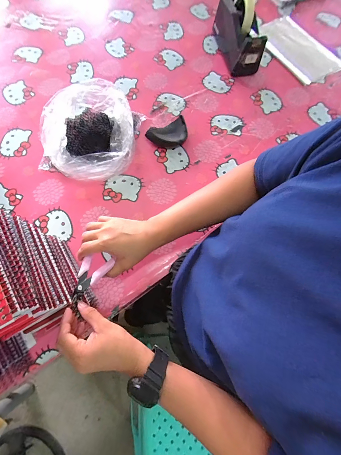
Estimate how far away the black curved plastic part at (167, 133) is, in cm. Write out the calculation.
Edge pixels: (145, 136), (184, 120)
Actual size ≈ 10.6 cm
Size in the image = √((184 - 145)² + (136 - 120)²) = 42 px
Focal length ≈ 230 px
Distance from the camera = focal length · actual size / size in the image = 230 · 10.6 / 42 = 58.0 cm
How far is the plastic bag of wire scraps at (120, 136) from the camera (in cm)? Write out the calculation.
Edge pixels: (40, 120), (144, 119)
Actual size ≈ 23.2 cm
Size in the image = √((144 - 40)² + (120 - 119)²) = 104 px
Distance from the camera = focal length · actual size / size in the image = 230 · 23.2 / 104 = 51.3 cm
